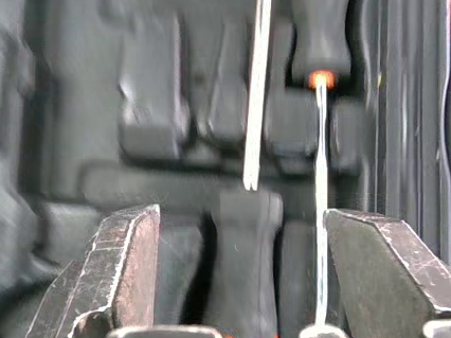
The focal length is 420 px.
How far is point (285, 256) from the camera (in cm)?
13.7
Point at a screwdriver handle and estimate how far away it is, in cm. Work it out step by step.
Pixel: (247, 217)
Edge pixels: (212, 275), (273, 278)
Span in pixels = √((273 − 212)² + (278 − 275)²) = 61 px
True span ≈ 1.9 cm
Depth = focal length × true span ÷ span in pixels = 420 × 1.9 ÷ 61 = 13.1 cm
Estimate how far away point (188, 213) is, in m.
0.14
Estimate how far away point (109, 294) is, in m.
0.07
